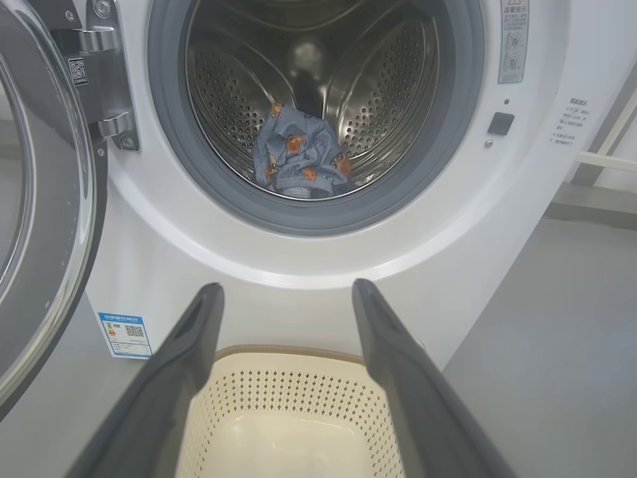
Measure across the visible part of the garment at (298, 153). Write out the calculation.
Actual span ≈ 15.0 cm
Opposite edges: (255, 139), (348, 171)
Apparent span = √((348 - 255)² + (171 - 139)²) = 98 px
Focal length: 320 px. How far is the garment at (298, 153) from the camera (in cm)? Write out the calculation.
Depth = focal length × actual span / apparent span = 320 × 15.0 / 98 = 49.0 cm
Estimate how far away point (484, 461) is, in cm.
5.0
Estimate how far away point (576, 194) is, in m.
1.197
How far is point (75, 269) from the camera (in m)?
0.200
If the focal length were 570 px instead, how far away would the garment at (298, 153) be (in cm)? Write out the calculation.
Depth = focal length × actual span / apparent span = 570 × 15.0 / 98 = 87.2 cm
